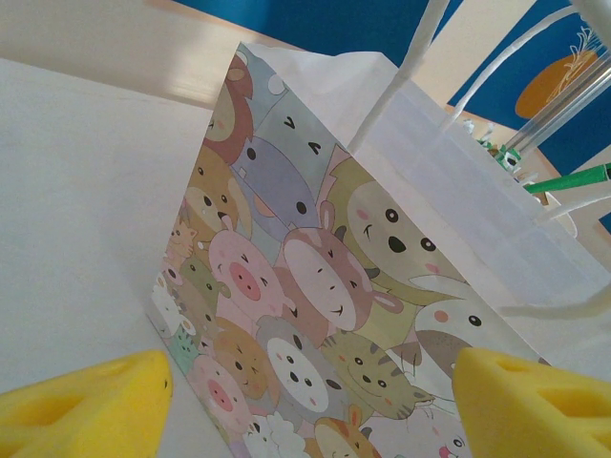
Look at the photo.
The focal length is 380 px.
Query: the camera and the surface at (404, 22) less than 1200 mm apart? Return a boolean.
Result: True
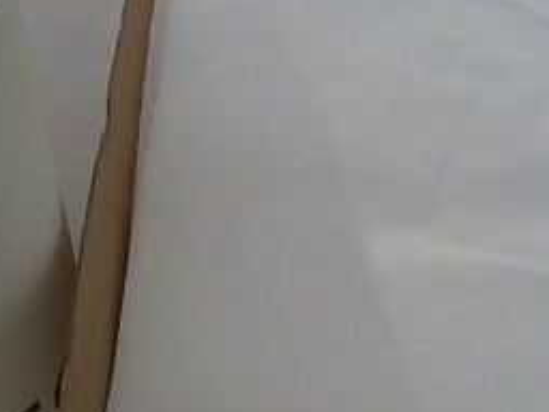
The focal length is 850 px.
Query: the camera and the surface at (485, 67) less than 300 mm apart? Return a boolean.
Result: True
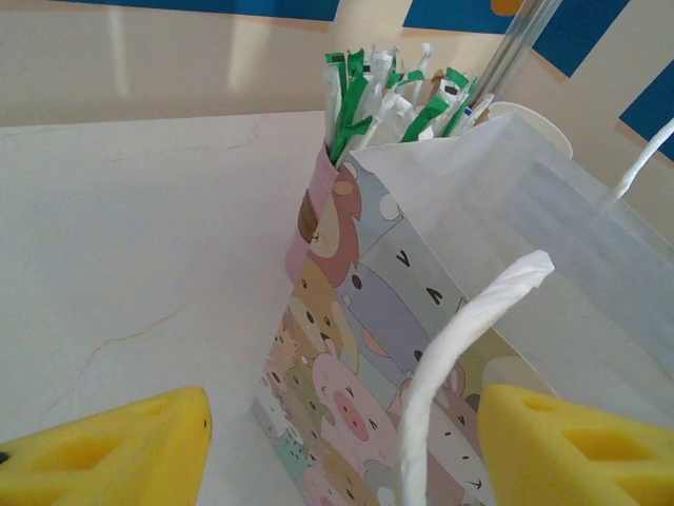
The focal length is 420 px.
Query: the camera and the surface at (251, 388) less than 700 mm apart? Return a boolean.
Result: True
